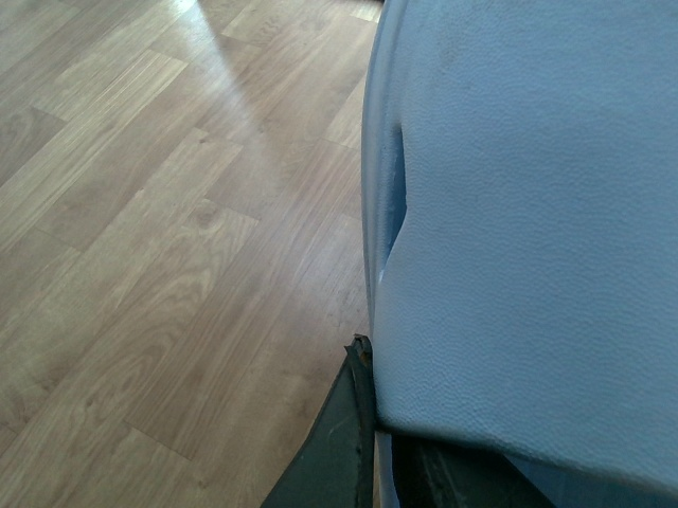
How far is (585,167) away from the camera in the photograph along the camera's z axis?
6.2 centimetres

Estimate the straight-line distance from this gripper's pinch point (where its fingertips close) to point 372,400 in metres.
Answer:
0.029

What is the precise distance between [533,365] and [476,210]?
25 mm

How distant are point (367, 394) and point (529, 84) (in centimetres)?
5.7

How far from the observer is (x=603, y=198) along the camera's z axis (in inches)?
2.38

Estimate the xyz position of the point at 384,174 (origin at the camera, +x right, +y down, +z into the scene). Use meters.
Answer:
(0.009, -0.017, 0.086)

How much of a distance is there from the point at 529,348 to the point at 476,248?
0.017 m

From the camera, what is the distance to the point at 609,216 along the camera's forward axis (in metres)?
0.060

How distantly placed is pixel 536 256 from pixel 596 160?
1.6cm

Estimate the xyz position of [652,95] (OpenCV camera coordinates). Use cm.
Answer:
(4.5, -2.3, 6.0)

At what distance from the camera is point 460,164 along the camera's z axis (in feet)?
0.227

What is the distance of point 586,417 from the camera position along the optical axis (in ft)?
0.193

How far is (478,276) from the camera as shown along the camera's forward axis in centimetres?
6.6

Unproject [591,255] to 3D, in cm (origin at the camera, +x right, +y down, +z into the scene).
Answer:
(3.6, -0.1, 6.0)

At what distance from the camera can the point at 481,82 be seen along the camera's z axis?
69mm

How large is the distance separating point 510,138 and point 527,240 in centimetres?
1.6

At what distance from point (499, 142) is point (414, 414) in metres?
0.046

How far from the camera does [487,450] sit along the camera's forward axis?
0.202 ft

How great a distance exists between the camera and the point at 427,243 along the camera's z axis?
7.2 cm

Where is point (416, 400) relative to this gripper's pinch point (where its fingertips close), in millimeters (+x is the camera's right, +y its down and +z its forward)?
(4, 2, -31)
